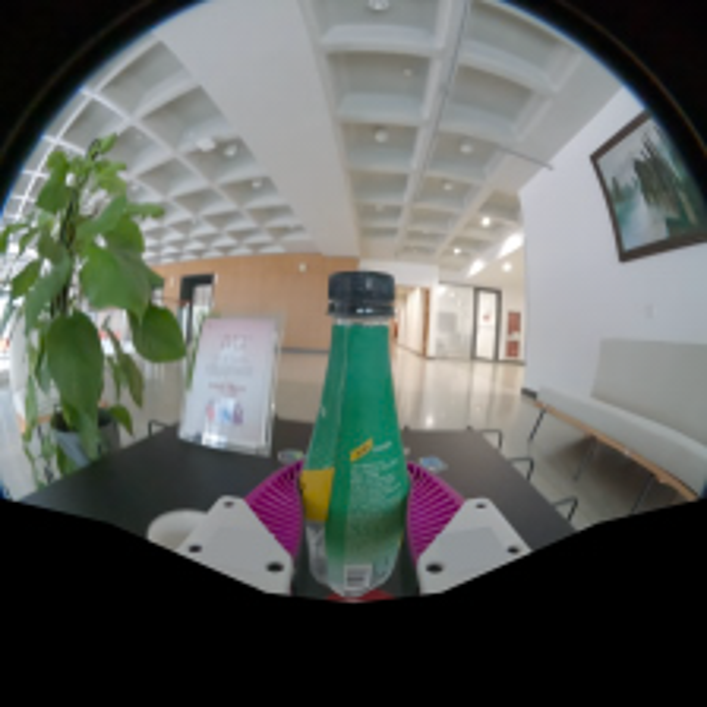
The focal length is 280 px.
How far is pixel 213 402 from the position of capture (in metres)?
0.583

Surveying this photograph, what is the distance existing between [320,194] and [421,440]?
4209 millimetres

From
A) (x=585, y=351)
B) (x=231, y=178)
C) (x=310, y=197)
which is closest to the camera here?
(x=585, y=351)

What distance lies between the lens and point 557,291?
2.356 m

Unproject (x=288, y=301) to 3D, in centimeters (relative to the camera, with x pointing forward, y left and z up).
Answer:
(671.0, 162.9, 128.5)

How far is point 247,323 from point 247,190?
4.897 meters

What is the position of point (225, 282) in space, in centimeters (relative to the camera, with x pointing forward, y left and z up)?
(673.4, 346.5, 189.9)

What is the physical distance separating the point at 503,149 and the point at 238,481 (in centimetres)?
365.4

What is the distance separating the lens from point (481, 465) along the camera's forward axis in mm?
546

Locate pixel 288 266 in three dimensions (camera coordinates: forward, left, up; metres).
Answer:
(6.770, 1.682, 2.223)

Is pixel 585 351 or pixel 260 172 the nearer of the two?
pixel 585 351

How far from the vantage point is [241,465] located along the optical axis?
49.6 centimetres

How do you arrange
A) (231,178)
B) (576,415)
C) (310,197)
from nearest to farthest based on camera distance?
(576,415) → (231,178) → (310,197)

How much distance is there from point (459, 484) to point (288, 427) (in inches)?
19.19

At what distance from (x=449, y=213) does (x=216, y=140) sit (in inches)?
169.61

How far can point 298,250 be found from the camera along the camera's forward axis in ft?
21.965

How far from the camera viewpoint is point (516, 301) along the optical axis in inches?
222.07

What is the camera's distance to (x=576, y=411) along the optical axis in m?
1.154

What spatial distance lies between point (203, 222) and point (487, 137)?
5.797 m

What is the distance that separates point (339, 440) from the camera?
0.104 metres

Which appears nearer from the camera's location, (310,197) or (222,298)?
(310,197)

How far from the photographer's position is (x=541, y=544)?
0.245 meters

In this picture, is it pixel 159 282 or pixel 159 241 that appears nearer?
pixel 159 282
